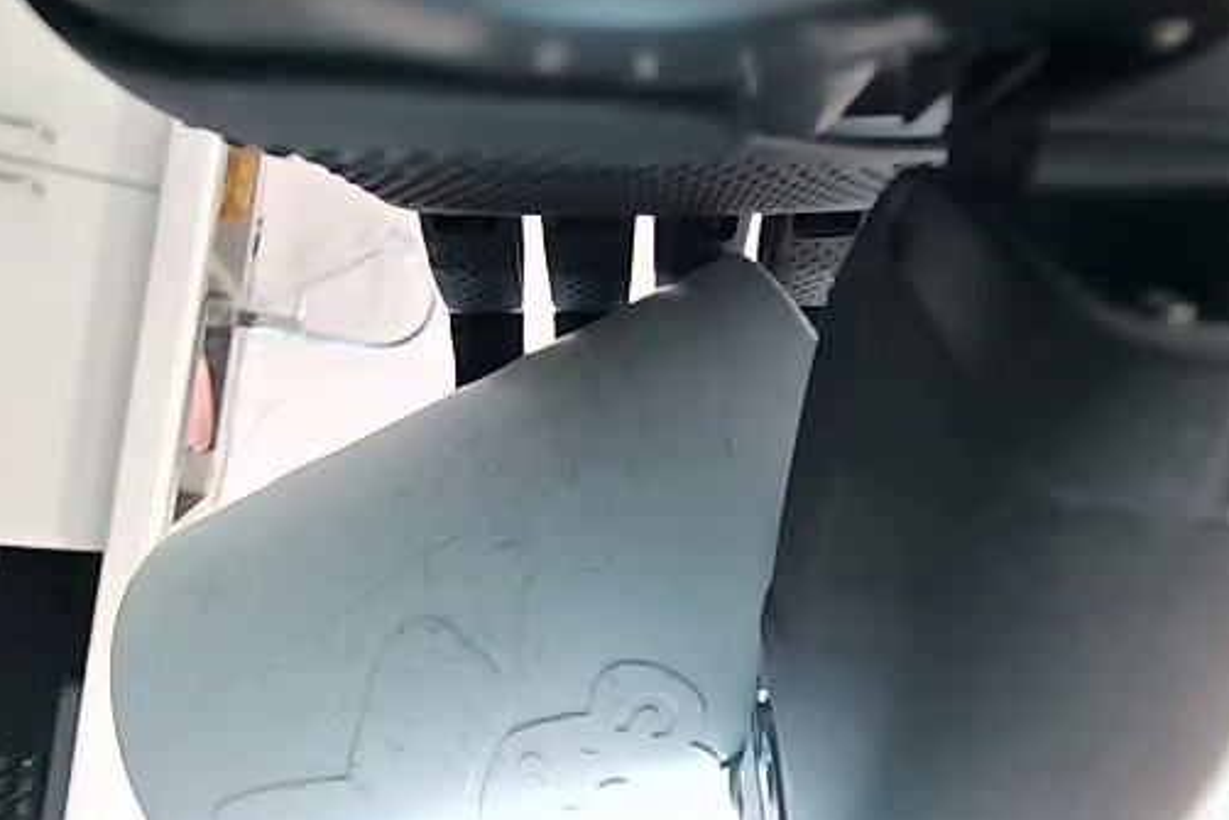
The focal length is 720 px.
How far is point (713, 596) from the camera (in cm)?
7.7
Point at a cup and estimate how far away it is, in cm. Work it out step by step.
Location: (456, 627)
Edge pixels: (402, 419), (586, 792)
Apparent size = sqrt((586 - 402)**2 + (792 - 419)**2) = 416 px
Actual size ~ 5.1 cm
Distance from the camera = focal length * actual size / apparent size = 720 * 5.1 / 416 = 8.8 cm
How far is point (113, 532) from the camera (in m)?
0.815
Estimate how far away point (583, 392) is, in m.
0.089
